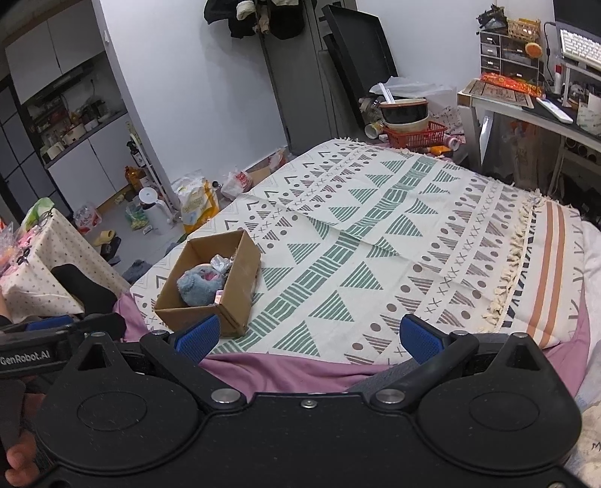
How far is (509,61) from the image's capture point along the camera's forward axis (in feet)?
1.93

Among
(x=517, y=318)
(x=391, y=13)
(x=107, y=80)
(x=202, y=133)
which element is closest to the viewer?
(x=517, y=318)

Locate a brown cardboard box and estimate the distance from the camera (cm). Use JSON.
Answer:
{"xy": [240, 277], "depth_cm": 49.6}

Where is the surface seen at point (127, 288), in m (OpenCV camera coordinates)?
(-0.688, 0.155, 0.896)

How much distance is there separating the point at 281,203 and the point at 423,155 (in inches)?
18.18

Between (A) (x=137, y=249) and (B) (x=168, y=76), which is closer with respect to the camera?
(B) (x=168, y=76)

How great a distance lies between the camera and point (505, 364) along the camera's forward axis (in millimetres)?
62

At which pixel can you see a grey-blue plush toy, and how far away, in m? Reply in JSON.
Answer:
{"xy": [197, 287], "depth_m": 0.507}

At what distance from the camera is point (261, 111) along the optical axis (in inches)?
67.77

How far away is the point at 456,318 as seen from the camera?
398mm

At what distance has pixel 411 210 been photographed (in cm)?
61.3

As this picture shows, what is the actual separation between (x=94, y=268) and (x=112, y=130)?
193.2 centimetres

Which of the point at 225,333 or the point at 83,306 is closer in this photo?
the point at 225,333

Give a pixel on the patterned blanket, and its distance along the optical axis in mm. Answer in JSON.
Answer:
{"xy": [375, 233], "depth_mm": 578}

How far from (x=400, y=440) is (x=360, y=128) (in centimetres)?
114.1

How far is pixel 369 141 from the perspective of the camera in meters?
1.05

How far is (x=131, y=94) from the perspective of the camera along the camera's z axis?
109.3 cm

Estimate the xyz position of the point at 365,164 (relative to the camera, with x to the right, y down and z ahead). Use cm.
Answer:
(17.0, -25.2, 80.7)

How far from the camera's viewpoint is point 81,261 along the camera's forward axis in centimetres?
68.6

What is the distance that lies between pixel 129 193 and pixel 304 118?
1711mm
